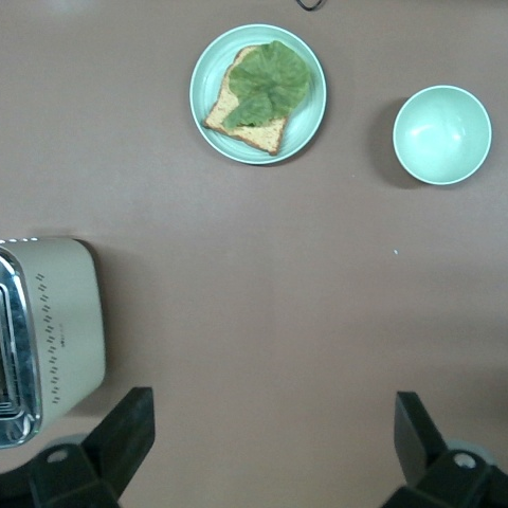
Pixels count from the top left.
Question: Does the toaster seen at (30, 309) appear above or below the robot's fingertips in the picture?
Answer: above

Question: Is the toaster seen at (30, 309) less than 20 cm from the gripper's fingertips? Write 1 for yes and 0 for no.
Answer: 0

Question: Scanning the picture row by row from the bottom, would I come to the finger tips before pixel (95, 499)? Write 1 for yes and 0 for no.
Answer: 0

